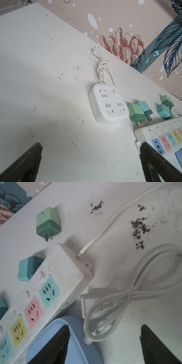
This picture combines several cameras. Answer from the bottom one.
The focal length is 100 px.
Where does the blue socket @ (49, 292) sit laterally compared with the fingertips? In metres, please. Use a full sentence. With respect to the gripper tips, the lateral displacement of the blue socket @ (49, 292) is 0.082 metres to the left.
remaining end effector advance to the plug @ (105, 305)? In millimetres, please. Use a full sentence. Along where the gripper points, the separation between its tips and the plug @ (105, 305) is 44 millimetres.
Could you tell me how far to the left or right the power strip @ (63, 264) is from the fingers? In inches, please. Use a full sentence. Measured sideways from the fingers, the position of the power strip @ (63, 264) is 2.4 inches to the left.
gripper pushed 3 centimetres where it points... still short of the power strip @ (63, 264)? yes
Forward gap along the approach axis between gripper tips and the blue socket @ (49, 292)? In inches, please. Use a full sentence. The axial distance from the jaws to the blue socket @ (49, 292) is 2.5 inches.
